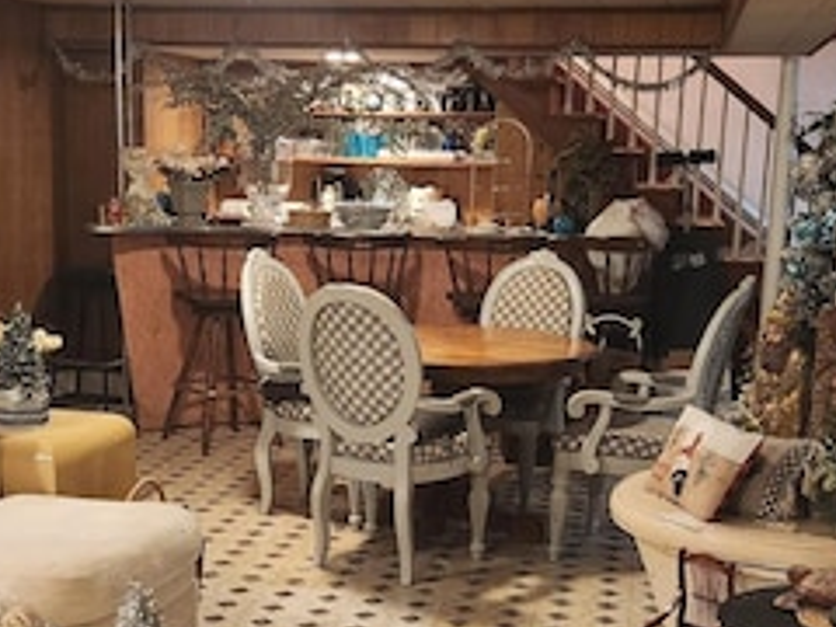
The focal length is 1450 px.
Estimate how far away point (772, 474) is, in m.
3.557
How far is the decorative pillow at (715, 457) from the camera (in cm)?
357.8
